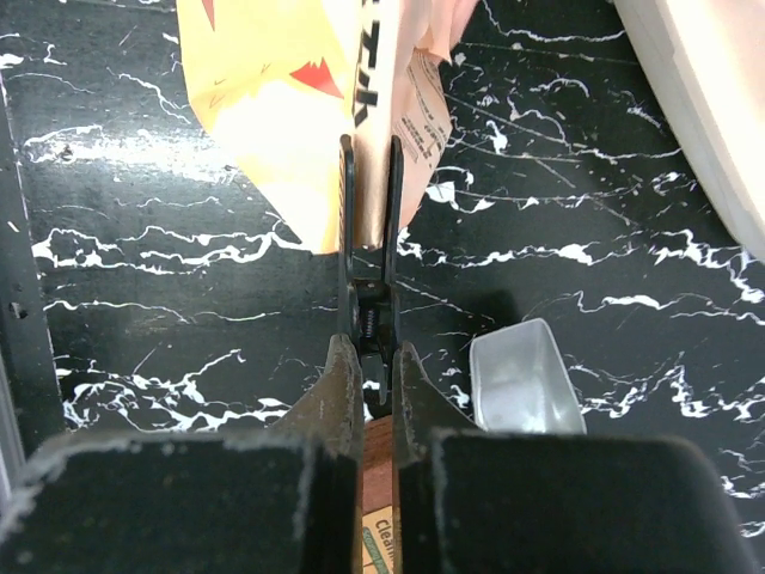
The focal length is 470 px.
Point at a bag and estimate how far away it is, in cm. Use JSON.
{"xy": [288, 77], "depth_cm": 17.4}
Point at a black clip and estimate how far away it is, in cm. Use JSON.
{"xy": [367, 301], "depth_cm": 13.7}
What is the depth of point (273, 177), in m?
0.18
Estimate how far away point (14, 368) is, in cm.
32.1
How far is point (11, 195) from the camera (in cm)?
27.8
